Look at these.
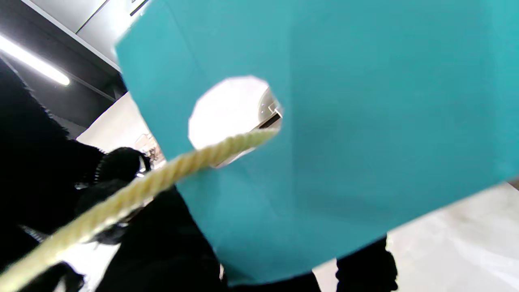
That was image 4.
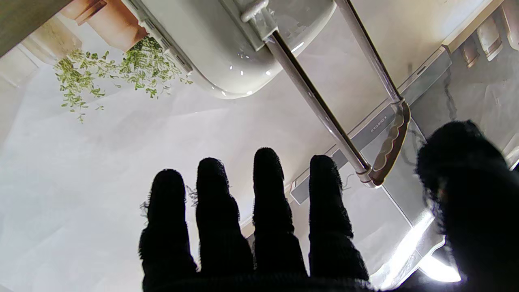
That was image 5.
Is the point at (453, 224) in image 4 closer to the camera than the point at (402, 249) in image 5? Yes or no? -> Yes
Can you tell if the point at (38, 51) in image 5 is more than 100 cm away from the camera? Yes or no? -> No
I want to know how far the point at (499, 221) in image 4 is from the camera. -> 33.5 cm
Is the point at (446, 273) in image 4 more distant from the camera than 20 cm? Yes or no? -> Yes
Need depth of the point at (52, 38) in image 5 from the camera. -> 39.9 cm
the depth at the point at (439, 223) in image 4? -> 36.6 cm
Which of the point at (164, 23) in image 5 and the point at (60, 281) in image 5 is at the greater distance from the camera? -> The point at (60, 281) in image 5
